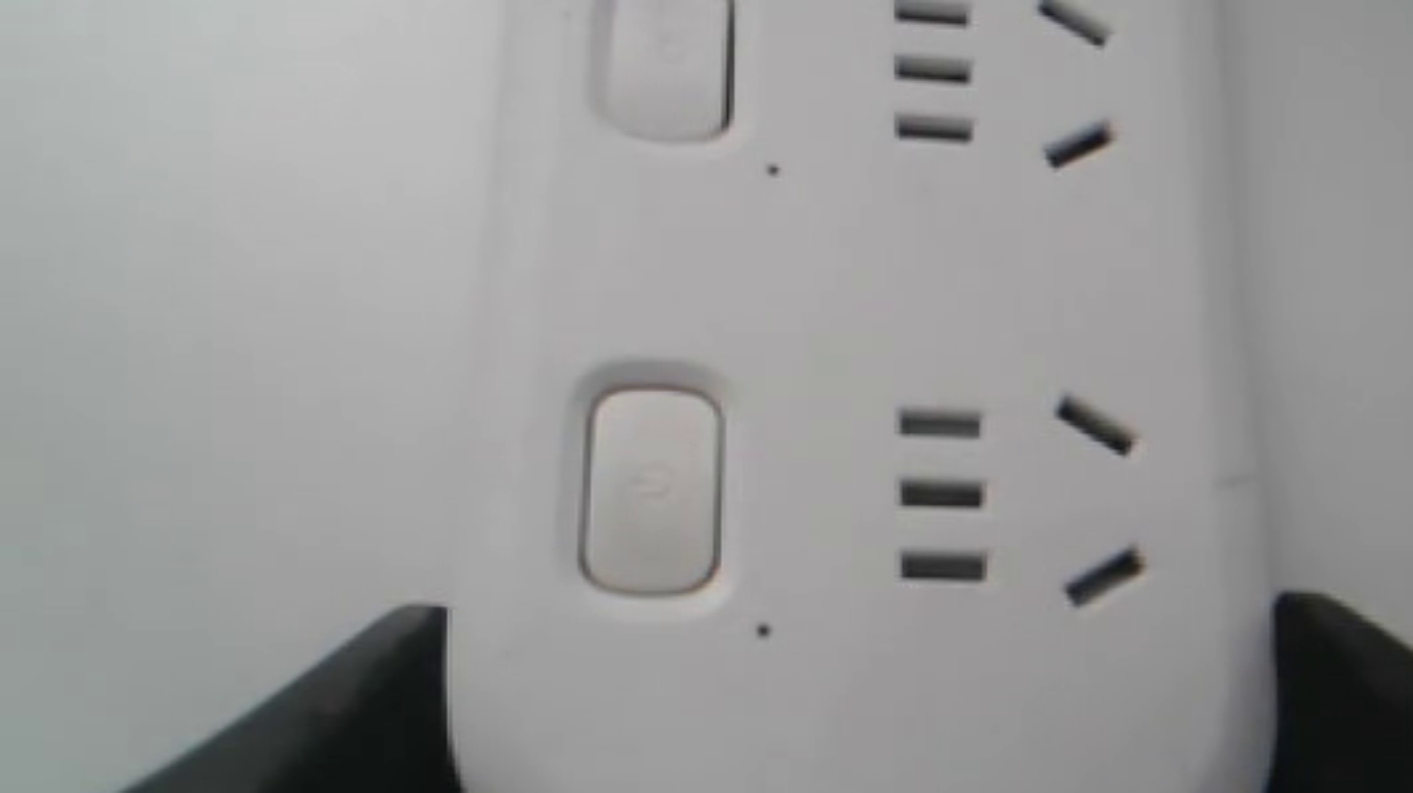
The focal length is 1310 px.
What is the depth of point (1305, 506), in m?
0.148
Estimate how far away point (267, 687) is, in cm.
12.8
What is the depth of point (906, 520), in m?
0.110
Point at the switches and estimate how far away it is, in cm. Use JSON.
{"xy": [655, 488], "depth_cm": 10.8}
